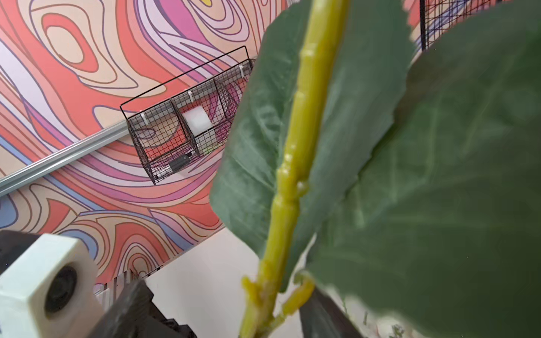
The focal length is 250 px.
1. Which is further off, pixel (225, 105) or pixel (86, 37)?
a) pixel (86, 37)
b) pixel (225, 105)
b
2. Which is further off, pixel (105, 188) or pixel (10, 81)?
a) pixel (10, 81)
b) pixel (105, 188)
b
3. Which is further off, pixel (5, 287) or pixel (180, 132)?
a) pixel (180, 132)
b) pixel (5, 287)
a
4. What distance separates pixel (187, 131) from the camera?
a) 1.583 metres
b) 1.111 metres
c) 0.779 metres
d) 0.547 metres
d
5. What distance separates pixel (105, 188) from pixel (5, 287)?
a) 0.623 metres
b) 2.912 metres
c) 1.347 metres
d) 6.298 metres
a
6. How far is pixel (225, 105) located from pixel (180, 132)?
a) 0.141 metres
b) 0.037 metres
c) 0.072 metres
d) 0.019 metres
a
